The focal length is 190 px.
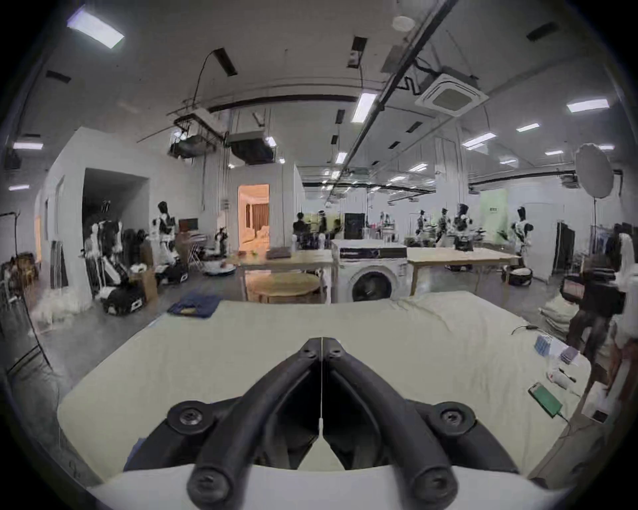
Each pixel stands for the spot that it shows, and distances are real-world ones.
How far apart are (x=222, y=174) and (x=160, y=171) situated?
2151mm

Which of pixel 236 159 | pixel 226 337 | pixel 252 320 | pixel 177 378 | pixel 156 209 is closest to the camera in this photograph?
pixel 177 378

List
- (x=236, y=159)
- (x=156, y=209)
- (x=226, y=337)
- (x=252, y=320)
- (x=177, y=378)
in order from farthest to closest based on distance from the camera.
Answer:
(x=236, y=159)
(x=156, y=209)
(x=252, y=320)
(x=226, y=337)
(x=177, y=378)

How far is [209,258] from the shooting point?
3.489 m

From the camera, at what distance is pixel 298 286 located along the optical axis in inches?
70.13

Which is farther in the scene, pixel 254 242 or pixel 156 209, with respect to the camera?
pixel 254 242

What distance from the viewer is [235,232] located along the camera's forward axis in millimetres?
6079

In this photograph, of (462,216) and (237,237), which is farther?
(237,237)

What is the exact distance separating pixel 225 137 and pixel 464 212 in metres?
6.676

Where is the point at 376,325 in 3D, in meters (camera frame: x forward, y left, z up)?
(0.812, -0.266, -0.324)

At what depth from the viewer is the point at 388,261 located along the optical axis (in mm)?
1446

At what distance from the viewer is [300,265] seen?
4.950 ft

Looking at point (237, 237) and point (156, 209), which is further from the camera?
point (237, 237)

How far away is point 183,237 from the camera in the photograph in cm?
407.4

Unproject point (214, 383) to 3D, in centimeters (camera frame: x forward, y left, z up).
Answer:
(43.1, 31.9, -38.9)

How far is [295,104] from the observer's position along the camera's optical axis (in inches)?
199.80

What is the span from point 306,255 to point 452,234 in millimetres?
4441

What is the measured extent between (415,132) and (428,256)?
7.743 metres

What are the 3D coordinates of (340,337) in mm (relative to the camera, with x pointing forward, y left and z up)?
(729, -85, -337)

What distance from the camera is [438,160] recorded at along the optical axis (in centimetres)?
538.3

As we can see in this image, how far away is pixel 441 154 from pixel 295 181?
535.4 cm

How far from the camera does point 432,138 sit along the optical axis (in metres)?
5.350

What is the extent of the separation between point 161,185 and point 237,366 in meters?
5.293
